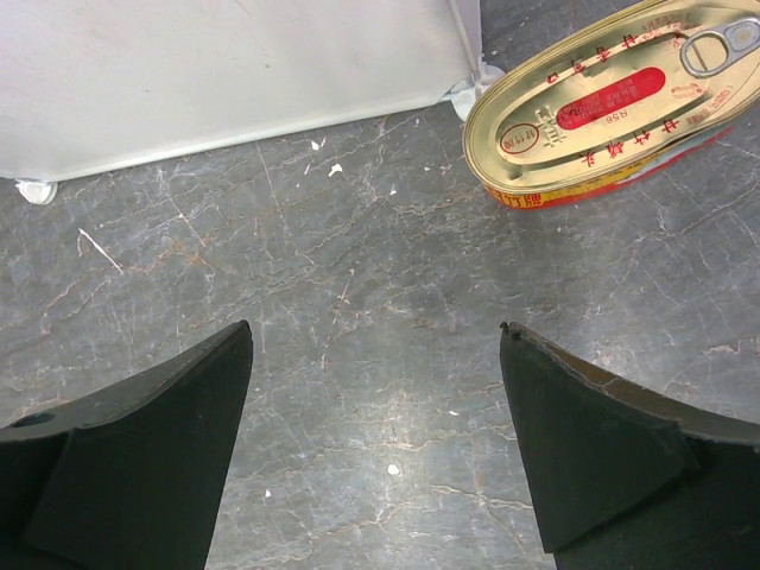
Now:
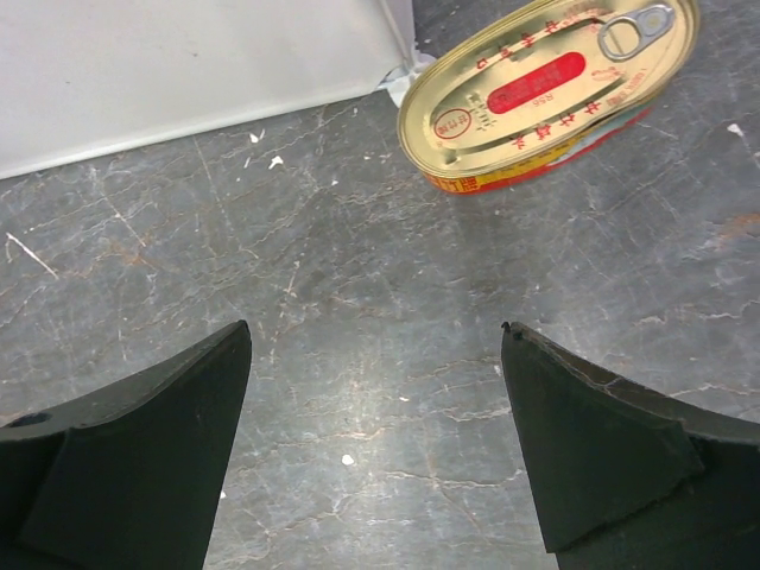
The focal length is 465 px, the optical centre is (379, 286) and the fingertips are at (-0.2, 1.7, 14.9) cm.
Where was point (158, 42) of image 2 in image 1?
[233, 53]
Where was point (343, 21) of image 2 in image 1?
[412, 32]
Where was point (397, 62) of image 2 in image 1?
[464, 74]
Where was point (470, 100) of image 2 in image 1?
[539, 115]
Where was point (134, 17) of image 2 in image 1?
[214, 30]
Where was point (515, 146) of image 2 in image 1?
[585, 164]
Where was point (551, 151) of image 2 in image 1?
[622, 170]
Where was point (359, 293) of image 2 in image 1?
[412, 304]
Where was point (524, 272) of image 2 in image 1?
[585, 292]
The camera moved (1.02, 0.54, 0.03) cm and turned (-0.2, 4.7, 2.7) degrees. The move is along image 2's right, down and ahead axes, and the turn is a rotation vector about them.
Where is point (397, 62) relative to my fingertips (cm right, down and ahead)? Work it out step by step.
In image 1: (464, 74)
Lens distortion: small
Without the rotation = (464, 74) rotated by (0.2, -4.7, -2.7) degrees = (415, 71)
Parallax in x = 415 - 397 = 18 px
Pixels from centre = 415 - 379 = 36 px
Depth = (focal length × move right - pixels from centre × move ahead) / parallax = (465 × 1.02 - 36 × 0.03) / 18 = (474.3 - 1.08) / 18 = 473.22 / 18 = 26.3 cm
Right of the camera = (x - centre x) × depth / focal length = (397 - 379) × 26.3 / 465 = 1.0 cm
Down from the camera = (y - centre y) × depth / focal length = (62 - 286) × 26.3 / 465 = -12.7 cm
From the fingertips = (right, down, depth) - fingertips = (1.0, -12.7, 26.3) - (-0.2, 1.7, 14.9) = (1.2, -14.4, 11.4) cm
Is that point where the fingertips would close? no
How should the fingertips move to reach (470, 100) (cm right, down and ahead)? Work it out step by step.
In image 1: (539, 115)
Lens distortion: small
Without the rotation = (539, 115) rotated by (0.2, -4.7, -2.7) degrees = (490, 111)
Parallax in x = 490 - 470 = 20 px
Pixels from centre = 490 - 379 = 111 px
Depth = (focal length × move right - pixels from centre × move ahead) / parallax = (465 × 1.02 - 111 × 0.03) / 20 = (474.3 - 3.33) / 20 = 470.97 / 20 = 23.5 cm
Right of the camera = (x - centre x) × depth / focal length = (470 - 379) × 23.5 / 465 = 4.6 cm
Down from the camera = (y - centre y) × depth / focal length = (100 - 286) × 23.5 / 465 = -9.4 cm
From the fingertips = (right, down, depth) - fingertips = (4.6, -9.4, 23.5) - (-0.2, 1.7, 14.9) = (4.8, -11.1, 8.6) cm
Is that point where the fingertips would close? no
